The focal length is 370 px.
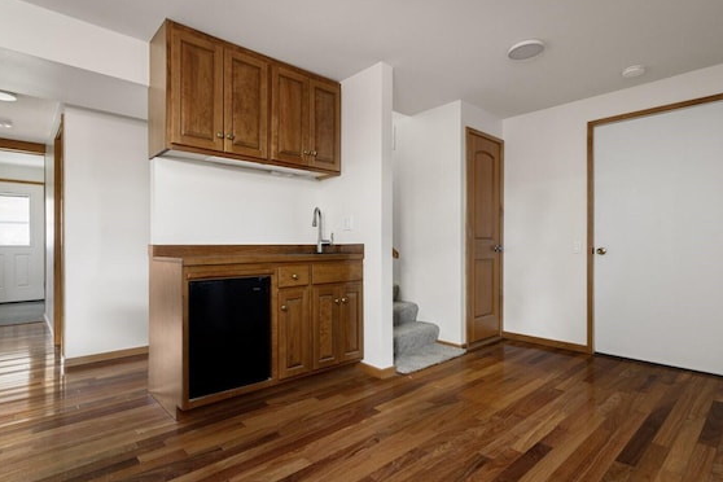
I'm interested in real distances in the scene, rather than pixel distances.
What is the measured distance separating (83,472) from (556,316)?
12.7 ft

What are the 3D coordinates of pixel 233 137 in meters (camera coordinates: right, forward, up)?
(-0.89, 2.61, 0.72)

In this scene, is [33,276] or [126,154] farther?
[33,276]

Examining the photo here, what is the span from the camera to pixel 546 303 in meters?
3.88

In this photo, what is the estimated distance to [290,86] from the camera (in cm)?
292

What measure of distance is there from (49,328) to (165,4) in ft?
14.0

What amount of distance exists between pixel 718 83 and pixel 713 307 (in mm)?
1760

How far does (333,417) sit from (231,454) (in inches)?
23.9

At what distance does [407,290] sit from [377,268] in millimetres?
1324

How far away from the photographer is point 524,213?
4063 mm

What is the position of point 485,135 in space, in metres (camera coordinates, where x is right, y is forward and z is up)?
(1.32, 3.97, 1.12)

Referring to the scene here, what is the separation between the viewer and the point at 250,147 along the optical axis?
8.87 ft

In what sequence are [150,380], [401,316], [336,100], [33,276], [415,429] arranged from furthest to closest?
1. [33,276]
2. [401,316]
3. [336,100]
4. [150,380]
5. [415,429]

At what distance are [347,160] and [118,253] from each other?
2347mm

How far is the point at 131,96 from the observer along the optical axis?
2.72 m

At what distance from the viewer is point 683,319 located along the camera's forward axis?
10.1 feet

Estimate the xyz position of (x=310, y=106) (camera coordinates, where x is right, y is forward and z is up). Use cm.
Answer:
(-41, 303, 109)

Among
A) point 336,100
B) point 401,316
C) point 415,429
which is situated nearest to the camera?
point 415,429

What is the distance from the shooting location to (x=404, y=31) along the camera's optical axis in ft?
8.16

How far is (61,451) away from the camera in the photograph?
1.84 metres

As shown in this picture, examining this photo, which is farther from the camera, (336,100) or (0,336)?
(0,336)

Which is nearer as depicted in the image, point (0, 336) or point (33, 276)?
point (0, 336)

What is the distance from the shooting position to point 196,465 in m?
1.72
